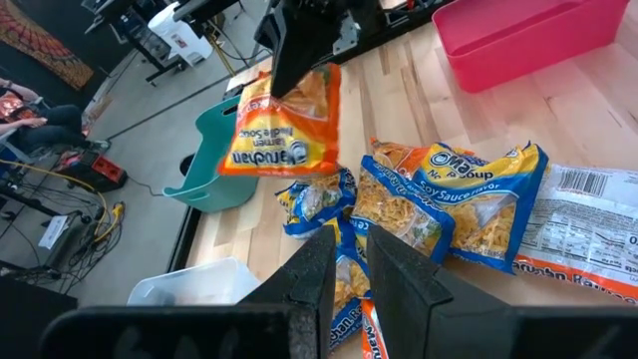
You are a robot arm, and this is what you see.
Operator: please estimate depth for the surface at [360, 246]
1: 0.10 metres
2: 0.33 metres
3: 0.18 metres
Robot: 2
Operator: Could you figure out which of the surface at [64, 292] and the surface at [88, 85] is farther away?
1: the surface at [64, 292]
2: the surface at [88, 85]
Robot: 2
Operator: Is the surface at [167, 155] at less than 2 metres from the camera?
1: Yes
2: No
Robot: 2
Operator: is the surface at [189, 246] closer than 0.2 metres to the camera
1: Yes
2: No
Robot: 2
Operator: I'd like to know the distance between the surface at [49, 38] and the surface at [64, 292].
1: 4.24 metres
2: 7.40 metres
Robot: 1
